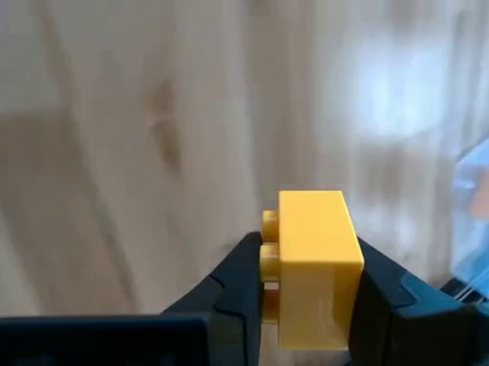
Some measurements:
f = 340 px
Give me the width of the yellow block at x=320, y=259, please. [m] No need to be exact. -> 0.02 meters
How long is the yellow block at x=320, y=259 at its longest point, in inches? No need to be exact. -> 2 inches
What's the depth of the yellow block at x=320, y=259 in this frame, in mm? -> 80 millimeters
